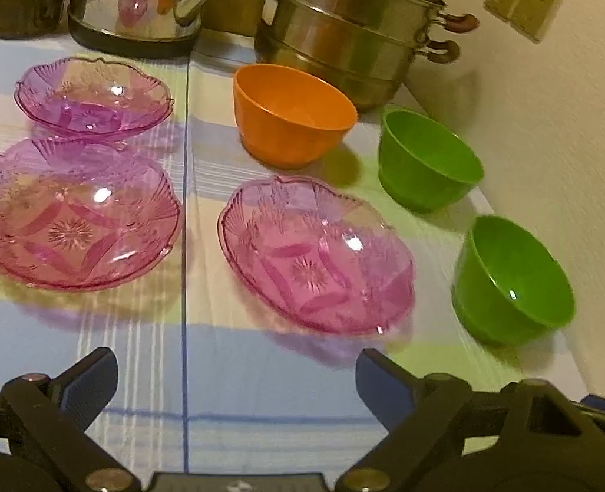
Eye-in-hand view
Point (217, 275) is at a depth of 36.6 cm.
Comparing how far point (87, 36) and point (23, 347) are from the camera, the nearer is point (23, 347).
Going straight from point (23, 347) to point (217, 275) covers 17.0 cm.
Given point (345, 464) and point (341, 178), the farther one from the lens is point (341, 178).
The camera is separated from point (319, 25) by 56.6 cm.
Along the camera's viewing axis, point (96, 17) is 53.4 cm out.
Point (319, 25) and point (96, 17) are 32.8 cm apart.
